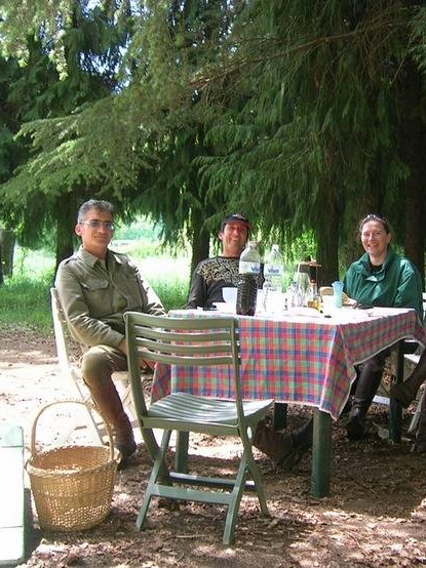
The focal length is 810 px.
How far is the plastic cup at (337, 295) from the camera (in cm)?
478.1
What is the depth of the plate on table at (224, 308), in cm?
452.5
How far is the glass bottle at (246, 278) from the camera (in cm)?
425.0
